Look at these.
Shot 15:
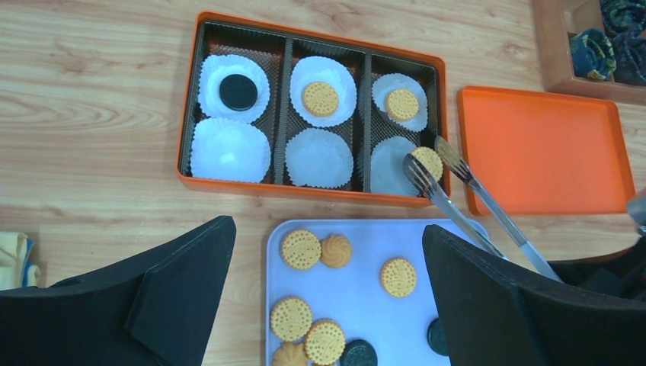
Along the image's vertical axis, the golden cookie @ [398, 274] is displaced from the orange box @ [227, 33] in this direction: down.
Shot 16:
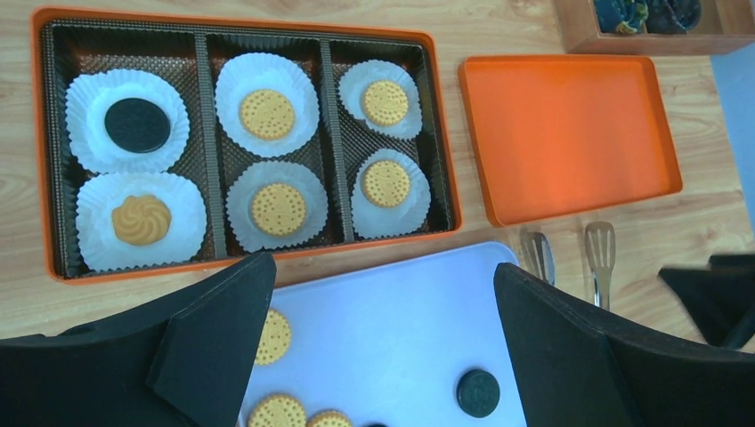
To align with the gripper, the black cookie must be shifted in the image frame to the right.
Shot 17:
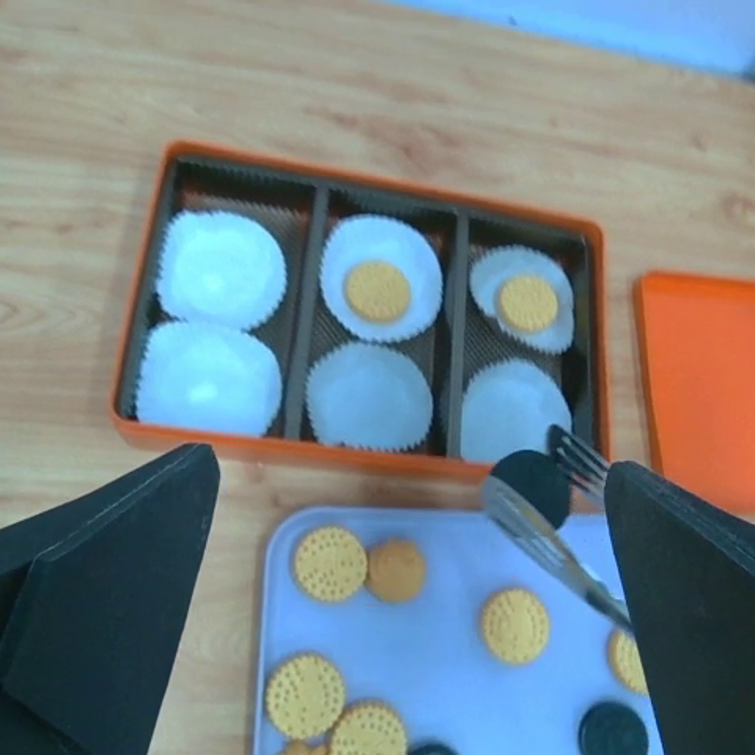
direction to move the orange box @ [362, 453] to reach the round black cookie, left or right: right
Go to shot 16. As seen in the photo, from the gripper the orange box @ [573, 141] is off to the right.
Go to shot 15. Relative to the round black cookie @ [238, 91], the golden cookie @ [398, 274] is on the right in the image.
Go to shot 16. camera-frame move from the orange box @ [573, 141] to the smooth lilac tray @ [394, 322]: 23.3 centimeters to the left, 20.1 centimeters down and 11.2 centimeters back
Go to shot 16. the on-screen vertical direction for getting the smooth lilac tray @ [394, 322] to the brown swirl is up
